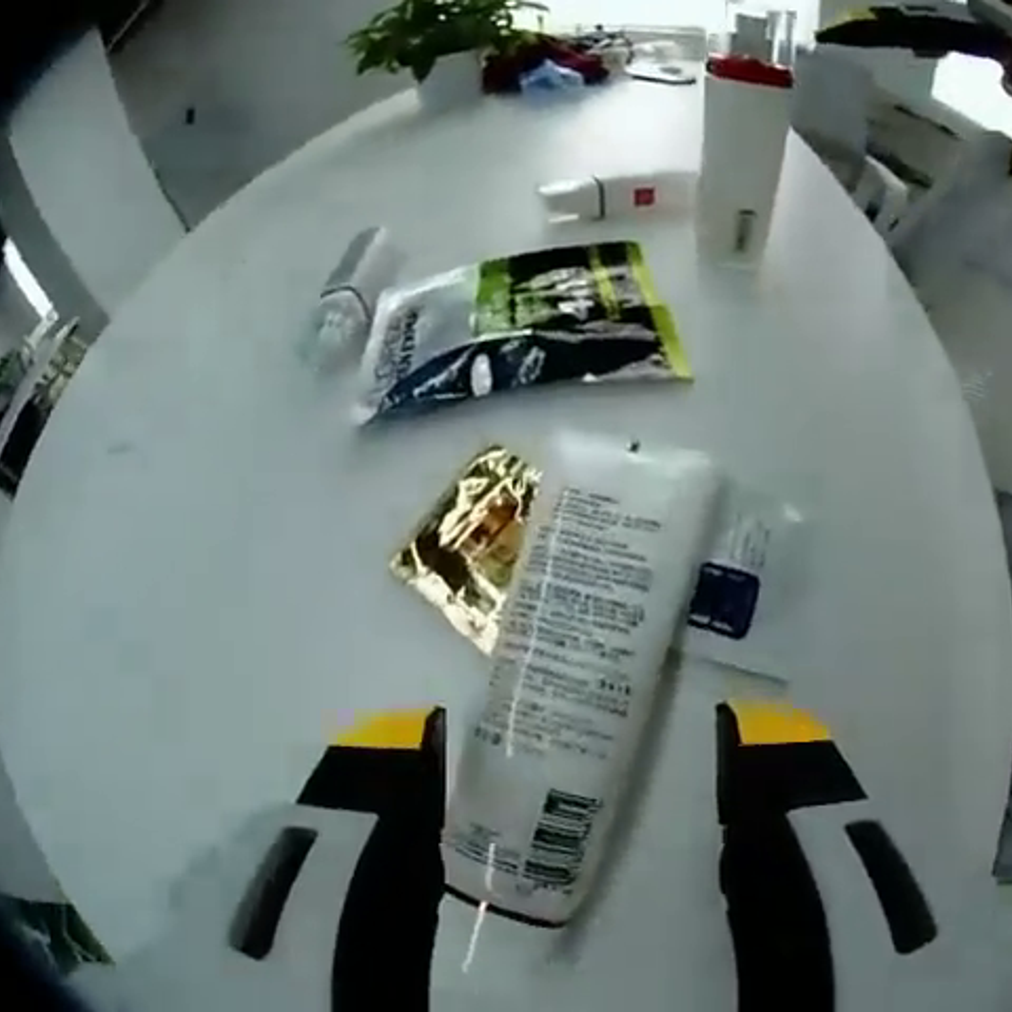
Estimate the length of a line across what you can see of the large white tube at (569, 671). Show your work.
Real span ≈ 4.6 cm
Edges: (494, 649), (652, 696)
Apparent span = √((652 − 494)² + (696 − 649)²) = 165 px
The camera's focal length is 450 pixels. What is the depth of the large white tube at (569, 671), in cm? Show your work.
Depth = focal length × real span ÷ apparent span = 450 × 4.6 ÷ 165 = 12.5 cm
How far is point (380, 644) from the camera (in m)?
0.147
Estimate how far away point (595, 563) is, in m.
0.128
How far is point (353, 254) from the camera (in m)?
0.225
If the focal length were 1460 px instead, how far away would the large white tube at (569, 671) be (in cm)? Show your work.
Depth = focal length × real span ÷ apparent span = 1460 × 4.6 ÷ 165 = 40.7 cm
